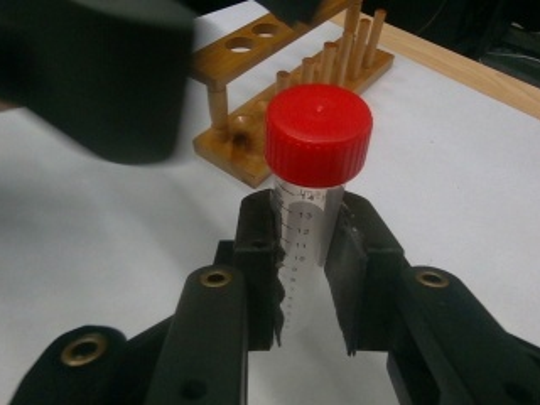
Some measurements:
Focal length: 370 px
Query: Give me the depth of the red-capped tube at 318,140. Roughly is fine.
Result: Roughly 6 cm.
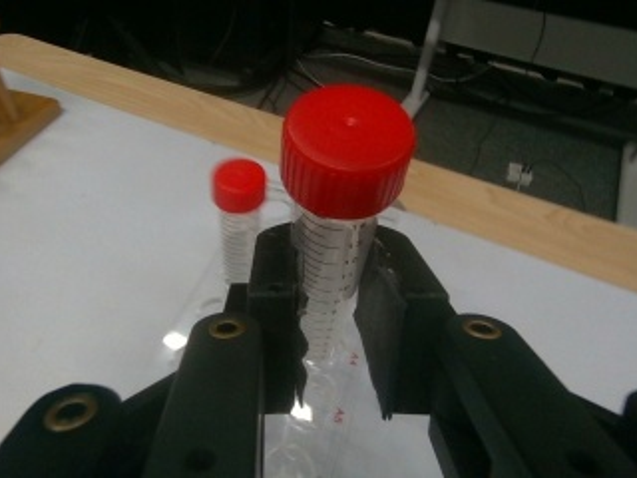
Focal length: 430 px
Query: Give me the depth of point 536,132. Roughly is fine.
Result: Roughly 161 cm.
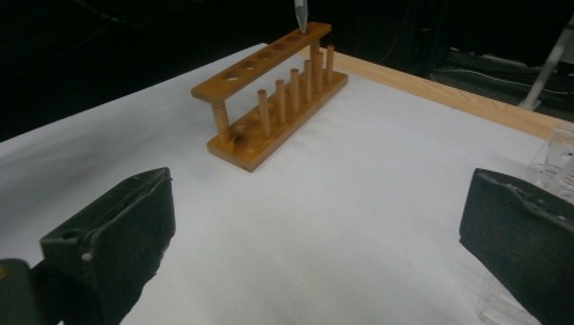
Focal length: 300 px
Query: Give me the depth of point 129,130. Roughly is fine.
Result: Roughly 40 cm.
